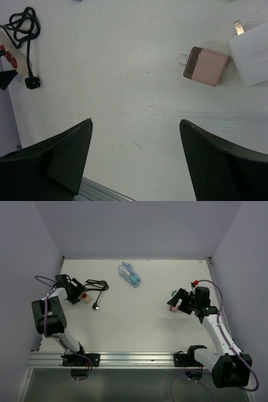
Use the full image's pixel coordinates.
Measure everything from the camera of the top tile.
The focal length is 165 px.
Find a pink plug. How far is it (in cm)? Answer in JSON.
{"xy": [206, 66], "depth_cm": 20.2}
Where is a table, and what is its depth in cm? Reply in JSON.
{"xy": [125, 50], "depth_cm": 30.4}
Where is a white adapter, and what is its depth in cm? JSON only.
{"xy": [253, 54], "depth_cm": 17.2}
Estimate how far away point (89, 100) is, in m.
0.389
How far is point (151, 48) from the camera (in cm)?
27.3
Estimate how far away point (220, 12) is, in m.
0.208
